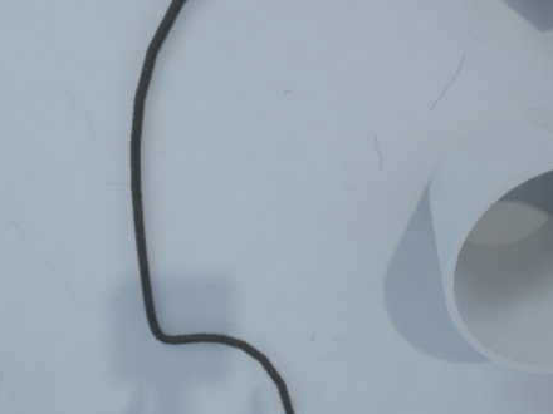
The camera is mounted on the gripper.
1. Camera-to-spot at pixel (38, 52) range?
~27.3 centimeters.
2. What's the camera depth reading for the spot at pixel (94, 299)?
~31.8 centimeters.
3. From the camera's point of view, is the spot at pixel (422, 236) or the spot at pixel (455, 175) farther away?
The spot at pixel (422, 236).
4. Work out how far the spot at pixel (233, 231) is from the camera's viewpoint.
~30.7 centimeters.
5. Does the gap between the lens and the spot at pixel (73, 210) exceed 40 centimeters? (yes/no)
No.
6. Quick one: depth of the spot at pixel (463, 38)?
~27.8 centimeters.
